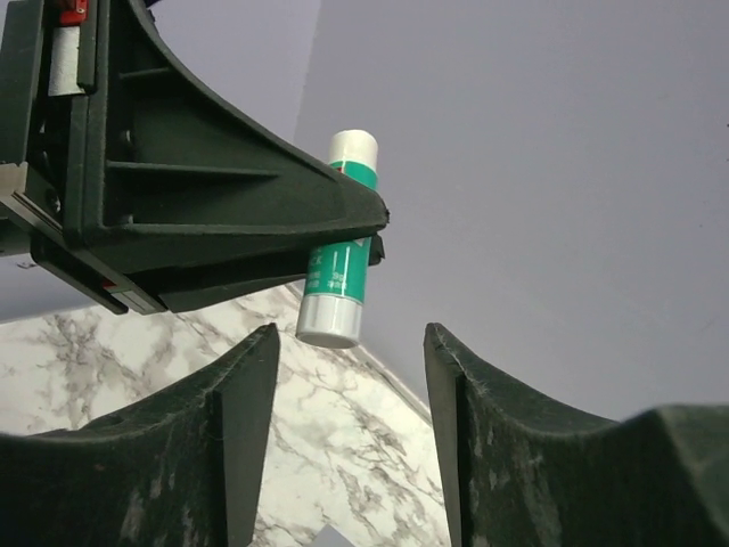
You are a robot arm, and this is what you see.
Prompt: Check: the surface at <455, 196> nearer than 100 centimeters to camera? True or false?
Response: true

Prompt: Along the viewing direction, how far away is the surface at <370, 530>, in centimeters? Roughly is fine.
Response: 50 centimeters

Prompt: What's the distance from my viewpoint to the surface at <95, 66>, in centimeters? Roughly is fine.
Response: 13 centimeters

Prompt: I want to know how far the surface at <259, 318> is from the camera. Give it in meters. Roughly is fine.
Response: 0.75 meters

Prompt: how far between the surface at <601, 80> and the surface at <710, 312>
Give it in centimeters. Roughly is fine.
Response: 26 centimeters

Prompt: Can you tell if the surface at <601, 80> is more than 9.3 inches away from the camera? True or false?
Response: true

